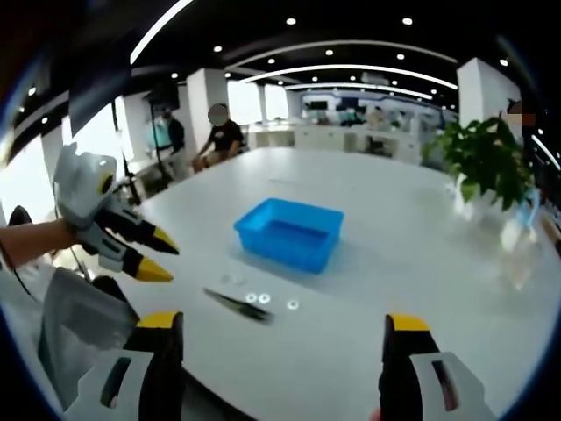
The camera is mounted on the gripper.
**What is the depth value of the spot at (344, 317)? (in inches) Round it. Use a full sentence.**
The depth of the spot at (344, 317) is 9 inches.

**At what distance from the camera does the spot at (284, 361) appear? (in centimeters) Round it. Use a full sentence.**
From the viewpoint of this photo, the spot at (284, 361) is 17 centimeters away.

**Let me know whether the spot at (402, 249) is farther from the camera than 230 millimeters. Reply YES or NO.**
YES

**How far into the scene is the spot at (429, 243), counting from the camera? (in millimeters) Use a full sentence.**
The camera sees the spot at (429, 243) at a depth of 312 millimeters.

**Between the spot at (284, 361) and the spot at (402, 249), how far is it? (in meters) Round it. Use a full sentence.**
A string stretched from the spot at (402, 249) to the spot at (284, 361) would measure 0.29 meters.

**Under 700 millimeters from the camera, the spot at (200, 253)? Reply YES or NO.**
YES

